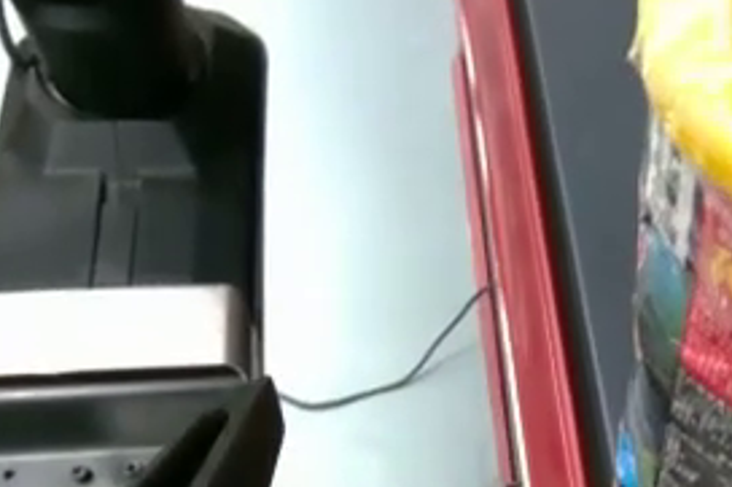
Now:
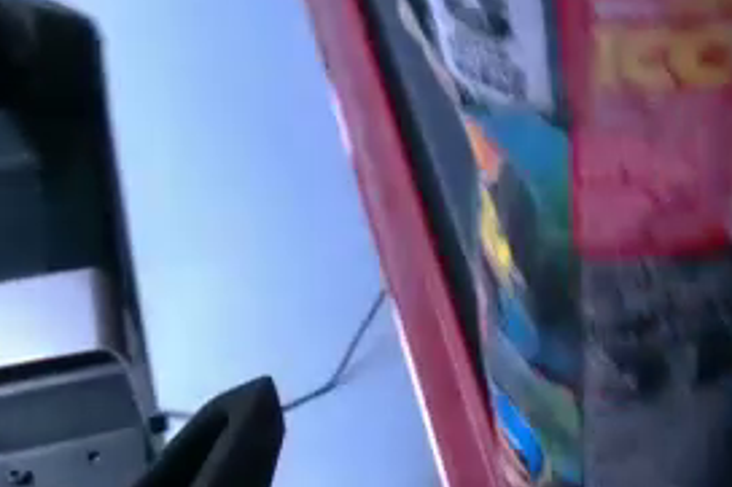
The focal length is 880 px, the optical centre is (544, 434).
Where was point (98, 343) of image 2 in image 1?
[224, 358]
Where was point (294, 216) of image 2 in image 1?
[397, 212]
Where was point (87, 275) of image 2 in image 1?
[224, 292]
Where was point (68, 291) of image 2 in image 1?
[205, 305]
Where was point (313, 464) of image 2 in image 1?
[372, 460]
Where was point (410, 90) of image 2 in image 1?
[560, 183]
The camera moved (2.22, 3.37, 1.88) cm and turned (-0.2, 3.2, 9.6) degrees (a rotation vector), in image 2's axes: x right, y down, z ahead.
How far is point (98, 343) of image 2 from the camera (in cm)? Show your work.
Match in image 1: (224, 358)
Lens distortion: small
Without the rotation = (224, 358) rotated by (0.2, -3.2, -9.6) degrees = (159, 413)
Shift in y = 413 - 343 = 70 px
Pixels from centre = 413 - 434 = -21 px
Depth = (focal length * move down - pixels from centre * move ahead) / shift = (880 * 3.37 - (-21) * 1.88) / 70 = (2965.6 - (-39.48)) / 70 = 3005.08 / 70 = 42.9 cm
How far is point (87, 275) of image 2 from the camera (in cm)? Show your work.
Match in image 1: (224, 292)
Lens distortion: small
Without the rotation = (224, 292) rotated by (0.2, -3.2, -9.6) degrees = (147, 346)
Shift in y = 346 - 275 = 71 px
Pixels from centre = 346 - 434 = -88 px
Depth = (focal length * move down - pixels from centre * move ahead) / shift = (880 * 3.37 - (-88) * 1.88) / 71 = (2965.6 - (-165.44)) / 71 = 3131.04 / 71 = 44.1 cm
